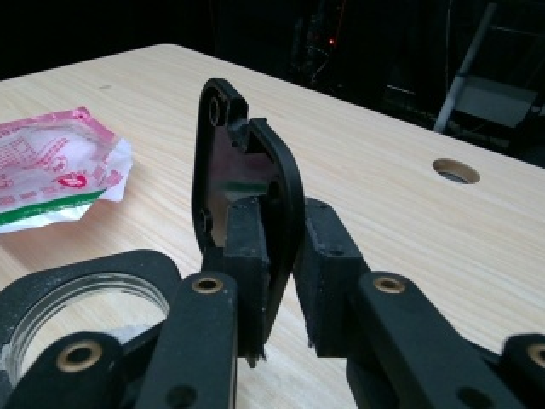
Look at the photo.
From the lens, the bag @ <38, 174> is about 0.261 m away.
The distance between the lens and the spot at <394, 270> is 0.291 m.
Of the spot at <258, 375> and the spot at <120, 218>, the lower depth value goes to the spot at <258, 375>.
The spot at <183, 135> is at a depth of 0.417 m.
